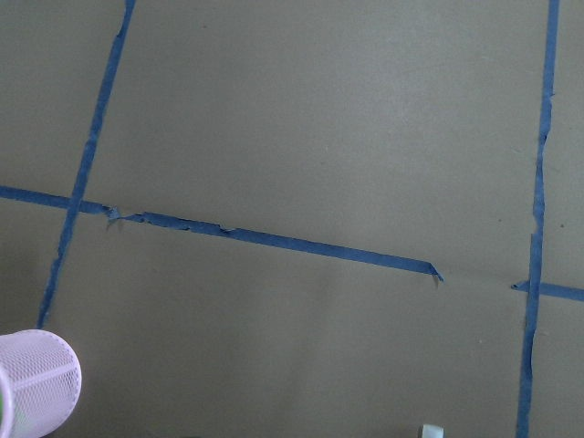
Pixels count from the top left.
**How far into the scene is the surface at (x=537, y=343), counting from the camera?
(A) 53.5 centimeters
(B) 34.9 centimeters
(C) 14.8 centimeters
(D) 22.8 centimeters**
B

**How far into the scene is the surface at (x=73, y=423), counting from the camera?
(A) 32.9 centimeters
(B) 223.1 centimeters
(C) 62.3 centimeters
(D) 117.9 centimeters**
A

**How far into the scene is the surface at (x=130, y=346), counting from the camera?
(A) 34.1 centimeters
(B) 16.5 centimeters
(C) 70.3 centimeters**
A

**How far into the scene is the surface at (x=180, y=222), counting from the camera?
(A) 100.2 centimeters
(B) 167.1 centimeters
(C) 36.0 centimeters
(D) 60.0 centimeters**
C

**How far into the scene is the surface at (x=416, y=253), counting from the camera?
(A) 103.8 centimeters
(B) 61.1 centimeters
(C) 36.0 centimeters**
C

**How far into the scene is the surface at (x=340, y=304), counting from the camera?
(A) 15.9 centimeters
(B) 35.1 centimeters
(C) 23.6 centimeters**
B

